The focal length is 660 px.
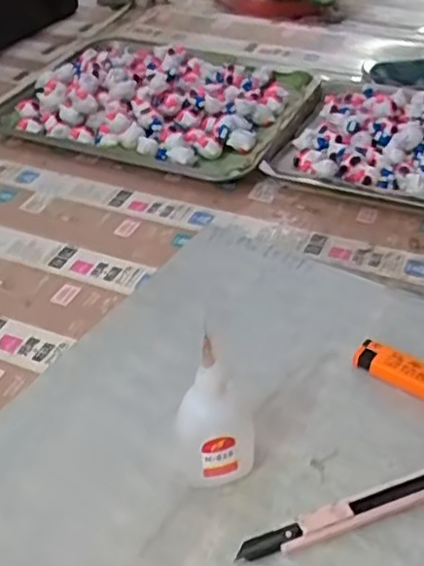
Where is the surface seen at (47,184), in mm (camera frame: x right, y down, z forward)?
(-158, -95, 628)

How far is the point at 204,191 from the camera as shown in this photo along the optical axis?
608 mm

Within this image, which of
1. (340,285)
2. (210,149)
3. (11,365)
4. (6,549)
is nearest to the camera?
(6,549)

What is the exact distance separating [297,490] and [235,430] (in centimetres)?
5.4

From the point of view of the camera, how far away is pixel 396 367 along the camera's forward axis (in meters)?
0.431

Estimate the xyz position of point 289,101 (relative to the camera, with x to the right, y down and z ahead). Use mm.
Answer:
(83, -195, 704)

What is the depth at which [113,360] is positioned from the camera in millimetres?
457

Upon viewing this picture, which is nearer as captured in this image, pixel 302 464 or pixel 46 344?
pixel 302 464

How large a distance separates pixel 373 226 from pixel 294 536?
11.90 inches

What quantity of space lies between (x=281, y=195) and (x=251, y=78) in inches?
8.01

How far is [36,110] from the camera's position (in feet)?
2.313

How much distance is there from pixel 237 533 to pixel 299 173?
34.7 centimetres

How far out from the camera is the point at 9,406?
425 mm

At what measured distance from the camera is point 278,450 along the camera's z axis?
0.396 metres

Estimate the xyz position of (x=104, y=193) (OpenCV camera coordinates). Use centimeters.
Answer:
(-10.1, -8.5, 61.8)

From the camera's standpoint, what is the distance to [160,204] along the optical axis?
601 mm

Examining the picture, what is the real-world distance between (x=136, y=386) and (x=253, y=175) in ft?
0.873

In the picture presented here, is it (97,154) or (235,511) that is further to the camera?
(97,154)

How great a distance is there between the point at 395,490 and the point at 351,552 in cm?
4.3

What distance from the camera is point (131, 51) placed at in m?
0.780

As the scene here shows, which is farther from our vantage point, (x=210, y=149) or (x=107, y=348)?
(x=210, y=149)

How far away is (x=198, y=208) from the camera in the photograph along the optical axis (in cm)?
59.6

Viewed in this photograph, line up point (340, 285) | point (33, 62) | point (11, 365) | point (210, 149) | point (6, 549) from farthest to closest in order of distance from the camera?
1. point (33, 62)
2. point (210, 149)
3. point (340, 285)
4. point (11, 365)
5. point (6, 549)
